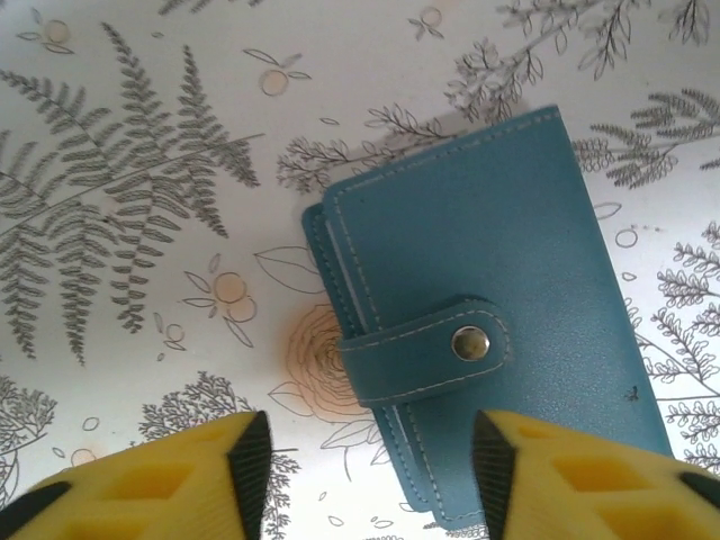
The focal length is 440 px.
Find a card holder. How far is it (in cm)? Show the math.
Position in the image: (461, 253)
Opposite edges: (348, 373), (614, 279)
Size in pixels = √((614 - 348)² + (373 - 279)²) = 282 px
Real size ≈ 7.8 cm
Distance from the camera = focal length · real size / size in pixels = 440 · 7.8 / 282 = 12.2 cm
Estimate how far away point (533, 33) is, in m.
0.131
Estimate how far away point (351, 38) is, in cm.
13.4
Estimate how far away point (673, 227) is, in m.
0.132
